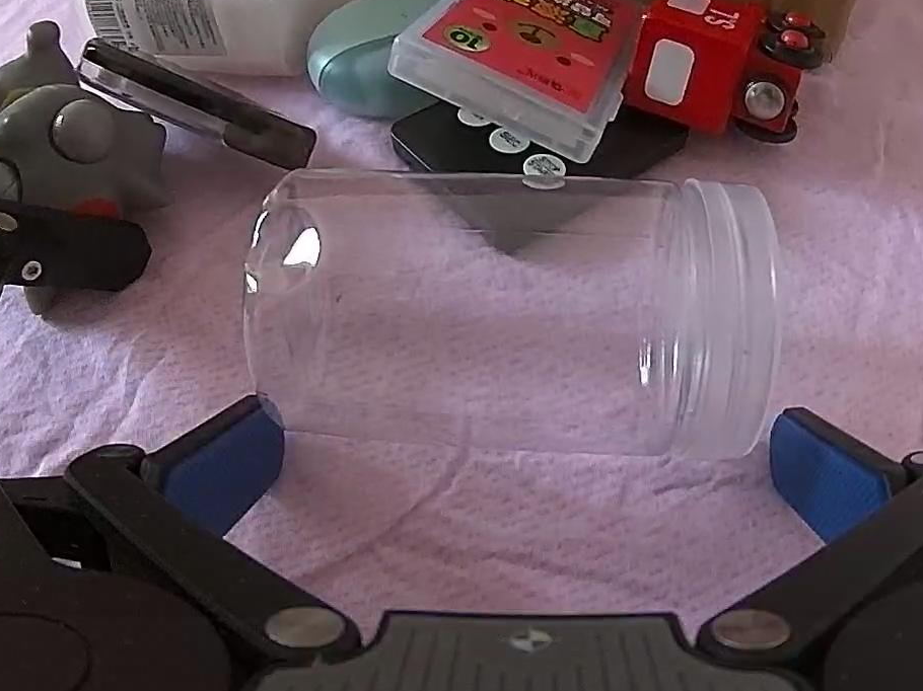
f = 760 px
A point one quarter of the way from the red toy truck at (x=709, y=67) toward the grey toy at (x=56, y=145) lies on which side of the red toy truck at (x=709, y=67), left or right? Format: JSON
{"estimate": "left"}
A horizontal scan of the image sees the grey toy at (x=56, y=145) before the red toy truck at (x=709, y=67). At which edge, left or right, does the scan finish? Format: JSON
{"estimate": "right"}
